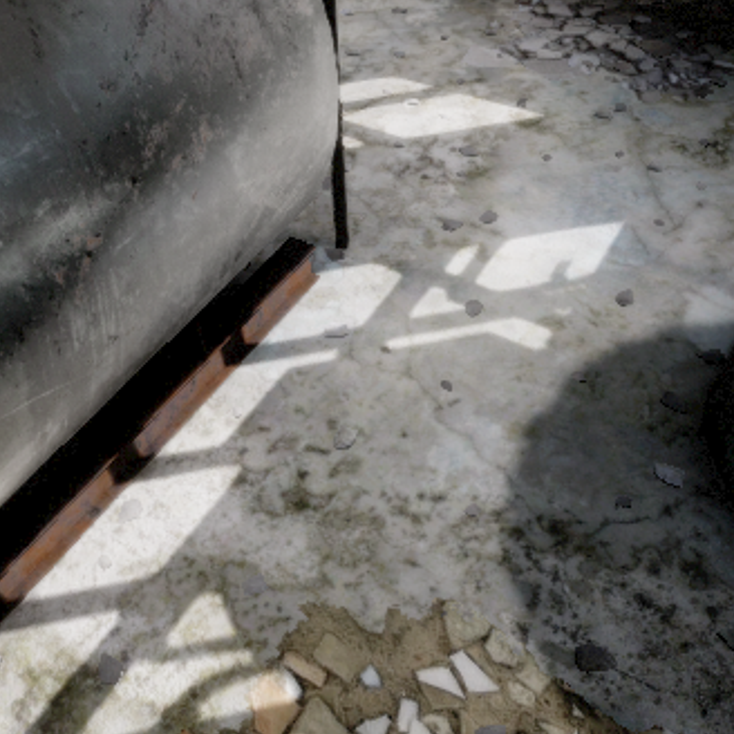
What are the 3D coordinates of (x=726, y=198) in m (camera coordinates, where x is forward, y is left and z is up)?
(7.01, -3.35, 1.59)

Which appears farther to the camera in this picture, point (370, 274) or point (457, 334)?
point (370, 274)

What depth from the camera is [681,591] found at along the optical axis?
4540mm

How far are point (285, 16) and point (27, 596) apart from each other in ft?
13.1

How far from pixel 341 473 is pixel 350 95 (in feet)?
16.9

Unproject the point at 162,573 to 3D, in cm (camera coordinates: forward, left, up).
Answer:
(464, 137, -137)

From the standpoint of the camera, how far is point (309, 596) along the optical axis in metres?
4.54

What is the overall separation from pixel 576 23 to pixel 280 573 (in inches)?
312

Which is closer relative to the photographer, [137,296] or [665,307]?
[137,296]

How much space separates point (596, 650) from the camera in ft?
14.0

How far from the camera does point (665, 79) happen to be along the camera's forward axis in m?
8.39

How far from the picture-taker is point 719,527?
15.8 ft

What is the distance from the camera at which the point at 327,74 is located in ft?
15.4

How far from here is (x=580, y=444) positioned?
17.2 feet

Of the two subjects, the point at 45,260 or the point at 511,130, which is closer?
the point at 45,260

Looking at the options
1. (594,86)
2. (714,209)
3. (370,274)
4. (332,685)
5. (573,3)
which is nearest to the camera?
(332,685)

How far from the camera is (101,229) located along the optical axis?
11.5 feet

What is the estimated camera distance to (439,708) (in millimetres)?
4084

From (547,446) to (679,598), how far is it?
4.22ft

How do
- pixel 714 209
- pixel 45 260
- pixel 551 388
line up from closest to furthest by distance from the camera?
pixel 45 260 < pixel 551 388 < pixel 714 209

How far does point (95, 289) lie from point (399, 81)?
610 centimetres

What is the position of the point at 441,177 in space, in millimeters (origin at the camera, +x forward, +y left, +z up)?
(7356, -734, 1911)

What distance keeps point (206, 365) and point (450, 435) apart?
6.40 feet
